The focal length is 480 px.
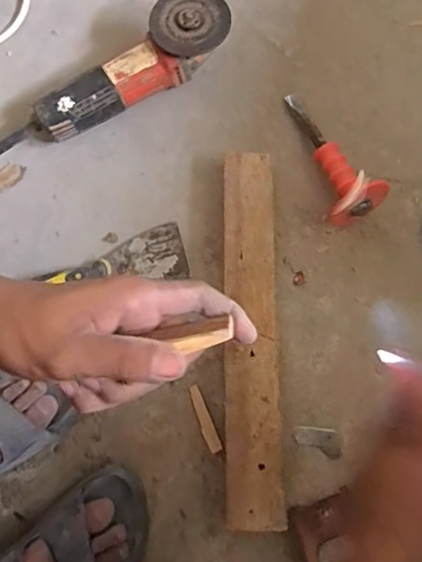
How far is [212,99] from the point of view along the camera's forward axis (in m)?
0.62

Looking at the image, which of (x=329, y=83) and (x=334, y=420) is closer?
(x=334, y=420)

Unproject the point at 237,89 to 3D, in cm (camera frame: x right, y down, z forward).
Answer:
(3.8, -26.5, 62.3)

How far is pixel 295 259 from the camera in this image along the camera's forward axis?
0.58 metres

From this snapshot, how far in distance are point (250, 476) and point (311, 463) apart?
0.07 metres

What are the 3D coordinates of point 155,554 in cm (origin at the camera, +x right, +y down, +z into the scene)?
(-5.2, 27.5, 53.4)

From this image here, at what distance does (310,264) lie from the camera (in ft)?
1.89

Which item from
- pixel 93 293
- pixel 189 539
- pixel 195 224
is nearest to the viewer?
pixel 93 293

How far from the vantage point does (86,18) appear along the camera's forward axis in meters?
0.67

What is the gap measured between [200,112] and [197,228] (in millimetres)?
161

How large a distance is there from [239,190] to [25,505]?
0.41 meters

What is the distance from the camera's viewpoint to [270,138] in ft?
1.99

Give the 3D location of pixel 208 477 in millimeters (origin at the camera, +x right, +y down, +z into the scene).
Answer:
(1, 208, 548)

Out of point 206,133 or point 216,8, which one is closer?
point 216,8

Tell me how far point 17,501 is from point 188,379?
8.50 inches

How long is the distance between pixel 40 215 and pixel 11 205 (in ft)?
0.12

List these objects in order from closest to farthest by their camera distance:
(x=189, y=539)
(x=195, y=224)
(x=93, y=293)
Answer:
(x=93, y=293) < (x=189, y=539) < (x=195, y=224)

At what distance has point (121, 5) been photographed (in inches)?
26.24

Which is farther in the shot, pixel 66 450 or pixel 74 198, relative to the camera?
pixel 74 198

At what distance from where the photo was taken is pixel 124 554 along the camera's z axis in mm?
509

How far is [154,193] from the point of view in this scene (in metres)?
0.61

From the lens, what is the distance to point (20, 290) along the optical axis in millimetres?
279

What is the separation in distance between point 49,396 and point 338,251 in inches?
14.43
